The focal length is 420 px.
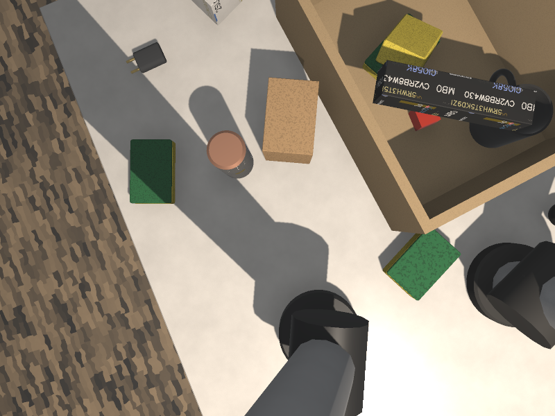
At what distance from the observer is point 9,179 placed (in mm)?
1605

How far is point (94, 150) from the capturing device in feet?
5.247

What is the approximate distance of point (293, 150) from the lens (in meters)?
0.598

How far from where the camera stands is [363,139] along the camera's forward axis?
1.857ft

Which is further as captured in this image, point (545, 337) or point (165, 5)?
point (165, 5)

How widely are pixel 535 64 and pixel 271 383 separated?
583 millimetres

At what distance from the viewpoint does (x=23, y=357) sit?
1.586 metres

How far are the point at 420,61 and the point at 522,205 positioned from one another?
0.301m

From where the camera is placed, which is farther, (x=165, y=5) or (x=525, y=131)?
(x=165, y=5)

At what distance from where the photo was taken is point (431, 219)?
20.45 inches

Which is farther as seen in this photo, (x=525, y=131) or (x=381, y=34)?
(x=381, y=34)

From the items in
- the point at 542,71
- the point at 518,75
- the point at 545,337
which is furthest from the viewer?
the point at 518,75

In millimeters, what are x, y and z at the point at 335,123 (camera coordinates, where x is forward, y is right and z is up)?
(681, 93, 136)

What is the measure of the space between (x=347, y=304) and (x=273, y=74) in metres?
0.389

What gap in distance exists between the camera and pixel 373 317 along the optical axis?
2.251 ft

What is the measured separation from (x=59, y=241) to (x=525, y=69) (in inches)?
61.56

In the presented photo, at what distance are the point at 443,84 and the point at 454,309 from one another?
359 millimetres

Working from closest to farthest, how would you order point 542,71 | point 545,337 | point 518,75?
point 545,337, point 542,71, point 518,75

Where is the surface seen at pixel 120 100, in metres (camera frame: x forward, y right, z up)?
(0.706, -0.262, 0.178)

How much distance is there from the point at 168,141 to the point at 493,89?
1.546 ft

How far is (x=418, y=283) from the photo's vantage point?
0.649 metres

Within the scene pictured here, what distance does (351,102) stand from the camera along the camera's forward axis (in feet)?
1.758

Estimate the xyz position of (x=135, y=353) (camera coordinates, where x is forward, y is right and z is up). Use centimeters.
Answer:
(157.5, -52.7, -54.2)
